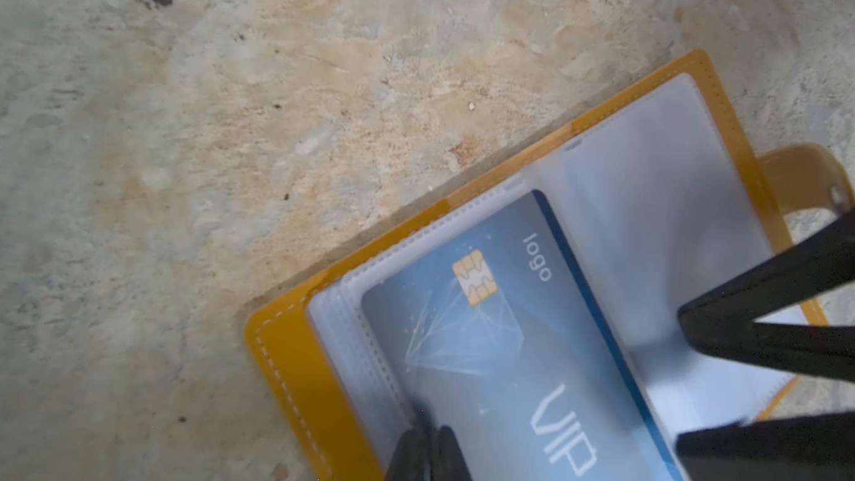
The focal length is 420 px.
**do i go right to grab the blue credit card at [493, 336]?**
yes

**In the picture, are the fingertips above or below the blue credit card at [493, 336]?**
below

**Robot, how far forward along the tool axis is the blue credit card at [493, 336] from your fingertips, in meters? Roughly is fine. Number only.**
0.02

